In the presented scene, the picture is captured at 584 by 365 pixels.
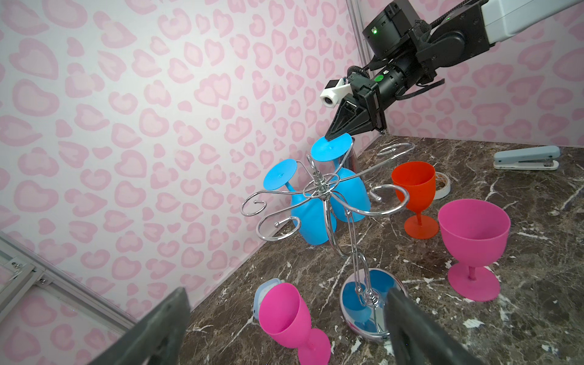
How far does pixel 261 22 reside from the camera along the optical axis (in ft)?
2.12

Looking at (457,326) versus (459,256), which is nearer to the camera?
(459,256)

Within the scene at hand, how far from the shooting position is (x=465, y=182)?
56.2 centimetres

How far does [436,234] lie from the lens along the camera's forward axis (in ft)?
1.62

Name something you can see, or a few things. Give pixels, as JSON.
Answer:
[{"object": "chrome wine glass rack", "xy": [322, 189]}, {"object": "pink glass", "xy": [284, 312]}]

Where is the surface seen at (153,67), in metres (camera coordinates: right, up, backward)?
(-0.346, 0.284, -0.540)

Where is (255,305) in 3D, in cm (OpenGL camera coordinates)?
(-7.5, -30.6, -54.5)

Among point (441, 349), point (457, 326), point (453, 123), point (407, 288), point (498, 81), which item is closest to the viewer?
point (441, 349)

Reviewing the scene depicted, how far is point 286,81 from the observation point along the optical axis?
0.72m

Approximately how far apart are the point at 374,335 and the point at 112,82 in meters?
0.79

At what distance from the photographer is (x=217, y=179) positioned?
67.6cm

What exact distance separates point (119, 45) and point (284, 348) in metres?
0.78

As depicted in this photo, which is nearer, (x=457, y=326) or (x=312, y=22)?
(x=457, y=326)

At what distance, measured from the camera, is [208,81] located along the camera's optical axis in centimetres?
60.9

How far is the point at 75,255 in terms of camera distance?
1.759 feet

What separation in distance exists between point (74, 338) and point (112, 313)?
101 millimetres

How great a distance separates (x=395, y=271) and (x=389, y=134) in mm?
678

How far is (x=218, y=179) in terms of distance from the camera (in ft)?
2.22
